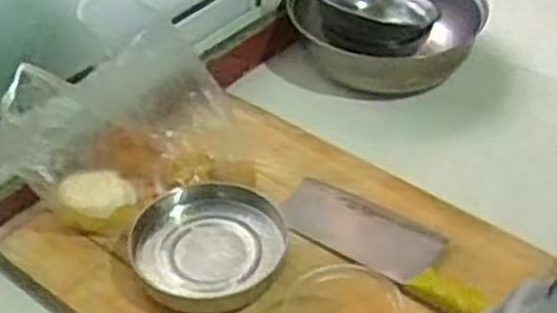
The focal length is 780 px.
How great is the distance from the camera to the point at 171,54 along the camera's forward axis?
2.540ft

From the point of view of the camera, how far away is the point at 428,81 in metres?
0.99

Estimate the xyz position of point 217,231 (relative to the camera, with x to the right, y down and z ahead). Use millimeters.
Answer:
(-61, 75, 785)

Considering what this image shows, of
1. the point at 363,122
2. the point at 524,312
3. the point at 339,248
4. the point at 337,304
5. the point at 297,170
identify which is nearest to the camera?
the point at 524,312

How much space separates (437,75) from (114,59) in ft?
1.43

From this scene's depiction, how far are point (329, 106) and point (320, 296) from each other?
336 millimetres

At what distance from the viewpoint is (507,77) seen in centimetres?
99.1

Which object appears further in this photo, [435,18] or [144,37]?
[435,18]

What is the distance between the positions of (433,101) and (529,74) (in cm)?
13.2

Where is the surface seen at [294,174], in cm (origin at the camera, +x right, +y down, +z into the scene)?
(1.8, 1.9, 86.8)

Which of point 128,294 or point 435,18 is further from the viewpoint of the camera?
point 435,18

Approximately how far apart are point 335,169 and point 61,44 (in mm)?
319

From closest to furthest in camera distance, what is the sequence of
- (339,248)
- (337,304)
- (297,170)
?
(337,304)
(339,248)
(297,170)

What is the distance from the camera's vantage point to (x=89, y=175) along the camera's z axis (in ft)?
2.56

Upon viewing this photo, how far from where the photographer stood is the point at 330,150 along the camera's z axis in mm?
903

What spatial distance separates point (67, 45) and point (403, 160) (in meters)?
0.41

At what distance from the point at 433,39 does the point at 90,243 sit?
1.708 ft

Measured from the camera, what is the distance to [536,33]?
39.80 inches

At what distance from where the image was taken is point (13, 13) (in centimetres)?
74.6

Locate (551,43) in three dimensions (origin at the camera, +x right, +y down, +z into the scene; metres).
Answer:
(0.366, -0.151, 1.011)

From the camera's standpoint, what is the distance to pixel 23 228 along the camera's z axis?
2.633 ft

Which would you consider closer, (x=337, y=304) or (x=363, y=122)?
(x=337, y=304)

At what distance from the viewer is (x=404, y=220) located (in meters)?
0.80
